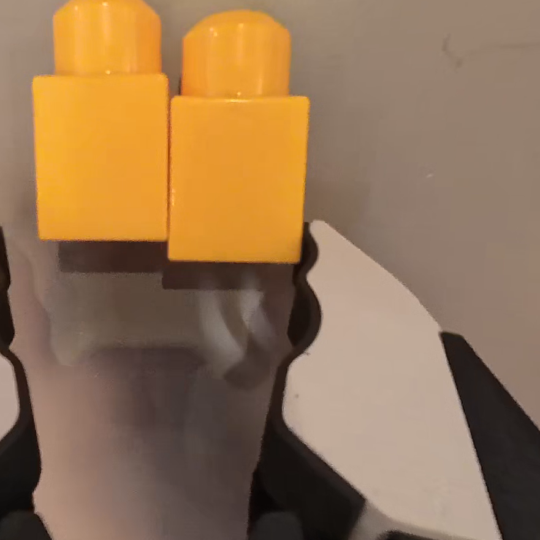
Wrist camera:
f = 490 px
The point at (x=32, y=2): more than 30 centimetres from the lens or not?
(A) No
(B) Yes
A
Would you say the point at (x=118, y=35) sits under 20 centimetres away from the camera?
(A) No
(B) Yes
B
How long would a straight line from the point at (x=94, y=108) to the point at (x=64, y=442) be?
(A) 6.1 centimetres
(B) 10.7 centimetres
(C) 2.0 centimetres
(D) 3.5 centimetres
B
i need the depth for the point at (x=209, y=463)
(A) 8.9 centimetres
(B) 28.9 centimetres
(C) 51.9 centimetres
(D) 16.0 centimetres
D
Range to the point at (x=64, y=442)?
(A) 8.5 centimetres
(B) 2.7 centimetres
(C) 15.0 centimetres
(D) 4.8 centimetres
C
